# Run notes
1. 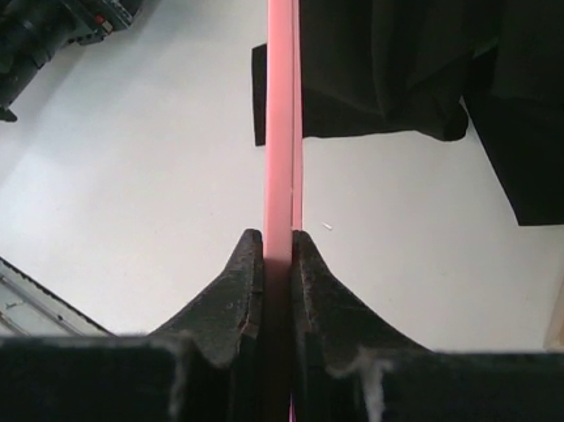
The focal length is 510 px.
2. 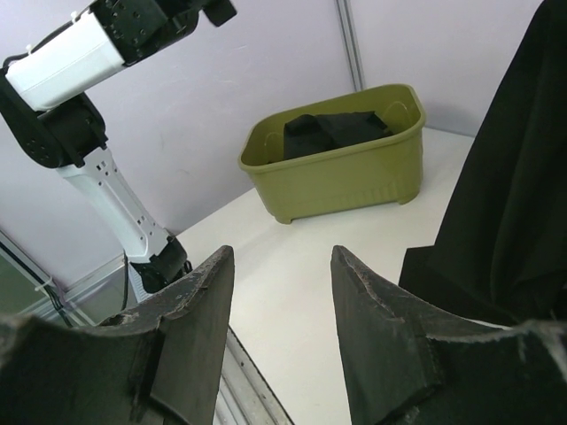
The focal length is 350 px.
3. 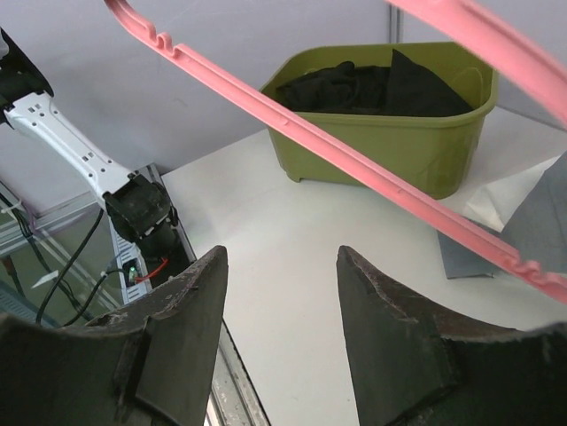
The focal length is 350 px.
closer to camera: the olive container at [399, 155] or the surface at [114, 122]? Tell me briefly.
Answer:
The olive container at [399, 155] is closest.
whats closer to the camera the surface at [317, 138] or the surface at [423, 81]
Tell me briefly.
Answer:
The surface at [317, 138] is nearer.
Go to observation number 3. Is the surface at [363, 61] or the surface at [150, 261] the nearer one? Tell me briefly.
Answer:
Should be the surface at [150, 261].
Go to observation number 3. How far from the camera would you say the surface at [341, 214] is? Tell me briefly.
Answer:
The surface at [341, 214] sits about 60.2 centimeters away.
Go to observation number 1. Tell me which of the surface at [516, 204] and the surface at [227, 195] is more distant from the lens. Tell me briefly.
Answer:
The surface at [227, 195] is more distant.
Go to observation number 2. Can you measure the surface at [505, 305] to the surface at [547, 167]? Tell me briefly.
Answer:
My estimate is 16.1 centimeters.
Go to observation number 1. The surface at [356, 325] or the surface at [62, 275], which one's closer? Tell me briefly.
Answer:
The surface at [356, 325] is closest.
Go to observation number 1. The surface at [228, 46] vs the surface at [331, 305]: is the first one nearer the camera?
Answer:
No.
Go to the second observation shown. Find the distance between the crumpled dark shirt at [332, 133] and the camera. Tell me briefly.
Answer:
The depth is 66.4 centimeters.
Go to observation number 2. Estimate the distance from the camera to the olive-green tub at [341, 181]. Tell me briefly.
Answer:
68.1 centimeters.
